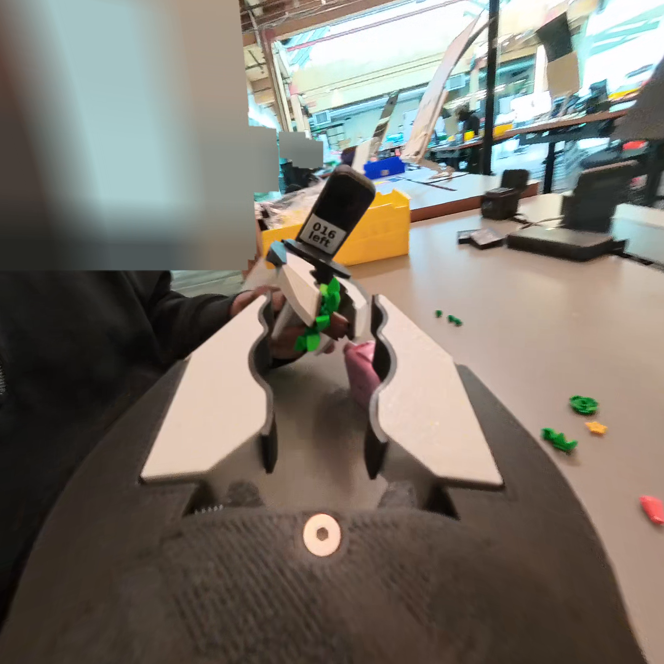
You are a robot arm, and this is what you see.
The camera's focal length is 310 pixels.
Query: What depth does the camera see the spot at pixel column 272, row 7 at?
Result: 183.6 in
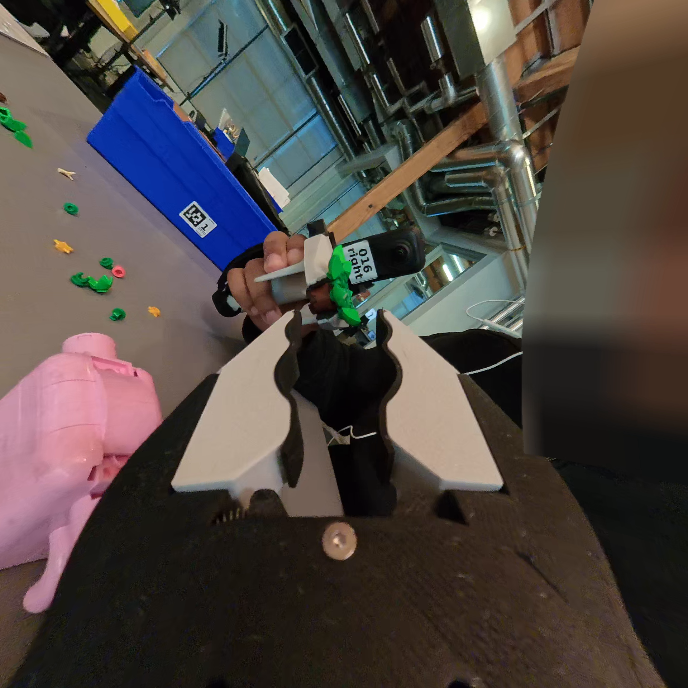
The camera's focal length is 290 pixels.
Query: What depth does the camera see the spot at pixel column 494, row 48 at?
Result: 79.4 in
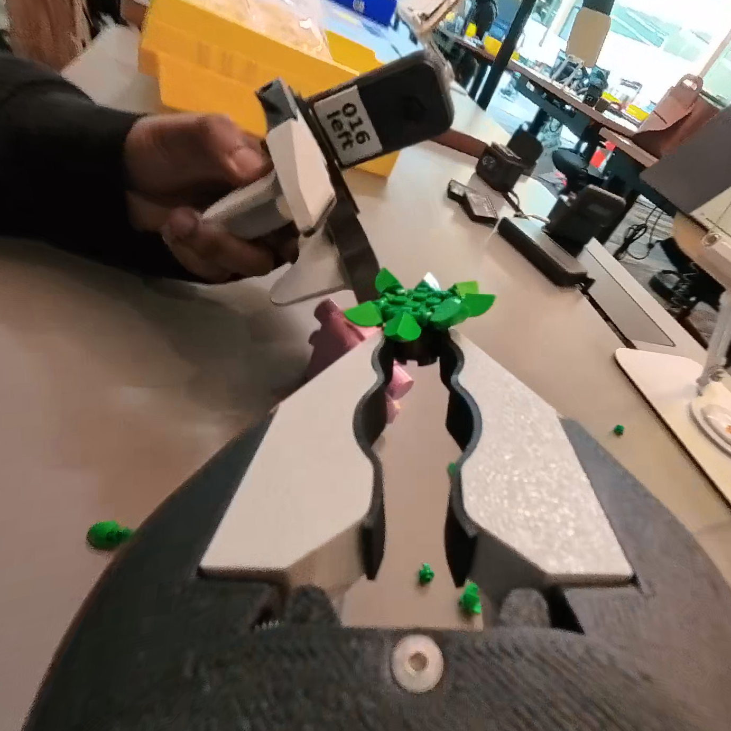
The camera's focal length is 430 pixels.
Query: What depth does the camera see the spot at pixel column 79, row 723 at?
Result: 2.1 in
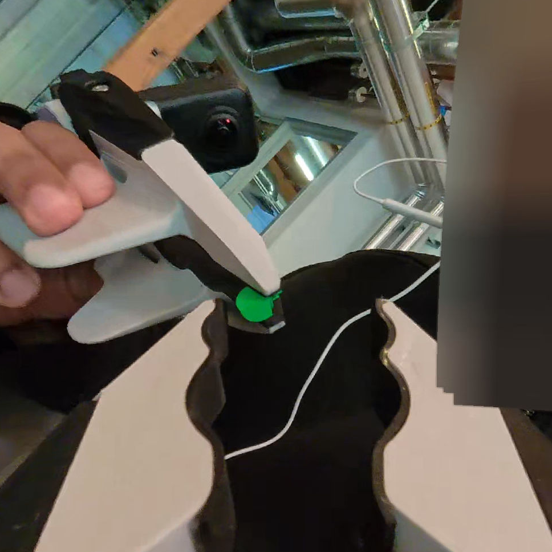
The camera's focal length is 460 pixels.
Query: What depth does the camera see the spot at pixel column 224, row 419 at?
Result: 12.0 in
